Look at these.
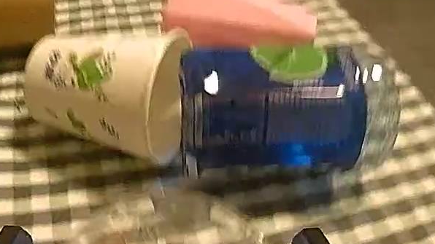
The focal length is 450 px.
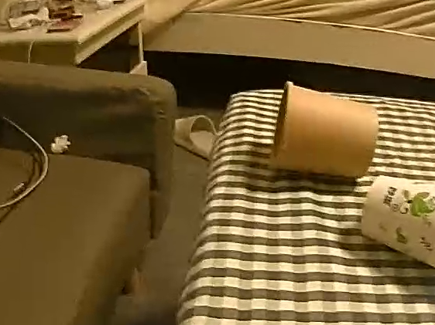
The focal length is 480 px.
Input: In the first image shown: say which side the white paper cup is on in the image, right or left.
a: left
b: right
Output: a
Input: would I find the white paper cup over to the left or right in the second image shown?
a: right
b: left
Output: a
